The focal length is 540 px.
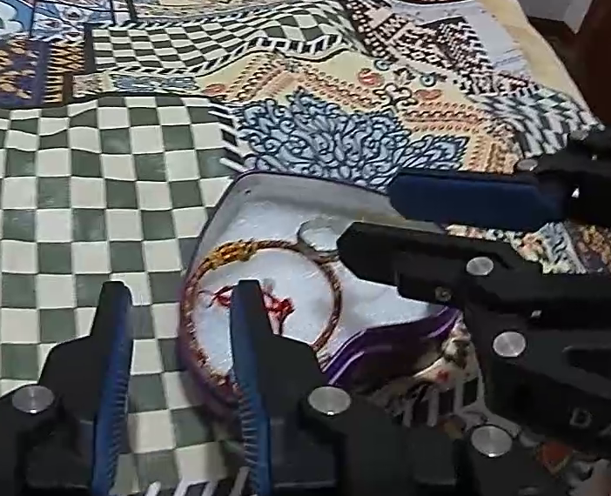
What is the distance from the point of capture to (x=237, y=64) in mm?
306

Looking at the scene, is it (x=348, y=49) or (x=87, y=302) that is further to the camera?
(x=348, y=49)

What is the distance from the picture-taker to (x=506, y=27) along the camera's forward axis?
57.6 cm

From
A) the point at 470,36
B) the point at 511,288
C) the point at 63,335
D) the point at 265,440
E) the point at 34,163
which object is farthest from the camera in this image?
the point at 470,36

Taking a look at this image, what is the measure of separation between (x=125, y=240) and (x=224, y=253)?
49 millimetres

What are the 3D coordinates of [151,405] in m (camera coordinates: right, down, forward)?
(-0.052, 0.058, 0.180)

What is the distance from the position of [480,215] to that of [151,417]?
128mm

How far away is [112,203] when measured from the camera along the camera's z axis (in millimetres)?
216

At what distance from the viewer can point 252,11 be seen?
40.1 cm

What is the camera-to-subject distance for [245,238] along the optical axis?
0.656ft

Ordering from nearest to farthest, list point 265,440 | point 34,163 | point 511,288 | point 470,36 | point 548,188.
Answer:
point 265,440 → point 511,288 → point 548,188 → point 34,163 → point 470,36

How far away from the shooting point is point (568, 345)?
10.0 cm

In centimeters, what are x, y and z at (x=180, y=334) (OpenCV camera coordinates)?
(-4.0, 2.9, 17.2)

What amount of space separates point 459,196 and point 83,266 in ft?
0.467

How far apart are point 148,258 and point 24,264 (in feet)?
0.167

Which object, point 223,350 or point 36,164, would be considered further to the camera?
point 36,164

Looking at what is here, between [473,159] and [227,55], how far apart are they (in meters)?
0.168

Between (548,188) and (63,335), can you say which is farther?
(63,335)

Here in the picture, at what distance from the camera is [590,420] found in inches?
3.45

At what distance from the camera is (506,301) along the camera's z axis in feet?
0.378

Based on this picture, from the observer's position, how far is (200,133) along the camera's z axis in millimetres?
246

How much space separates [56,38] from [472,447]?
37.2 cm

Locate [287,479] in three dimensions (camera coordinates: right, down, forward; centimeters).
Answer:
(-0.1, 3.3, 7.1)
